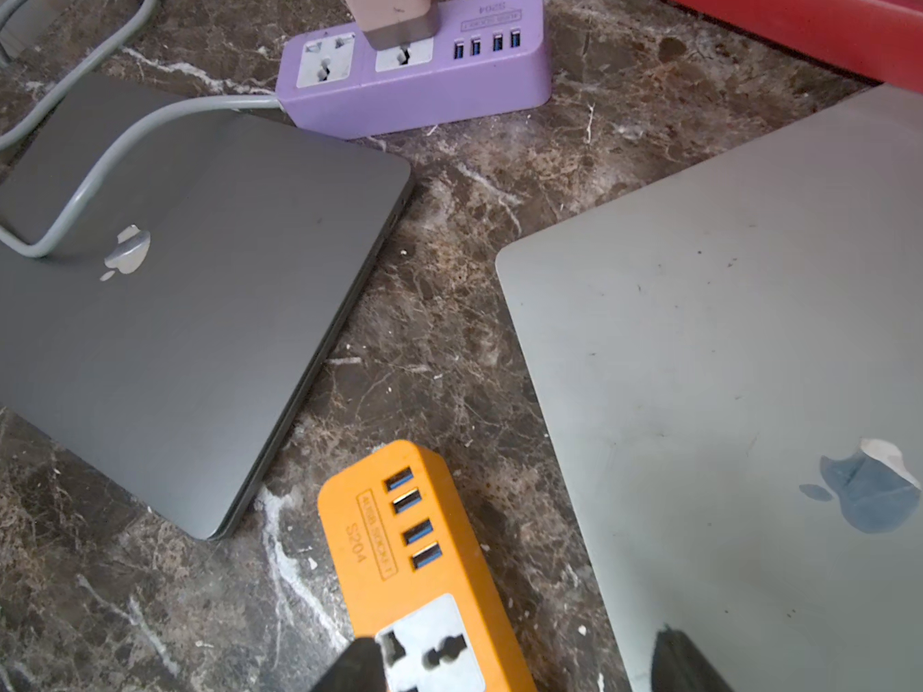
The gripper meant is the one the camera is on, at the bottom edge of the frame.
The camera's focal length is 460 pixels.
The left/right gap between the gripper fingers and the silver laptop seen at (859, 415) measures 13 centimeters right.
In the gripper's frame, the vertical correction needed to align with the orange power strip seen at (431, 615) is 6 centimeters down.
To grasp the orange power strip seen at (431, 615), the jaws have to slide left.
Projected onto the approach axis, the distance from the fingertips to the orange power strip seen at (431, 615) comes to 6 centimeters.
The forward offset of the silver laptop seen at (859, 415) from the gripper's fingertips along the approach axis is 9 centimeters.
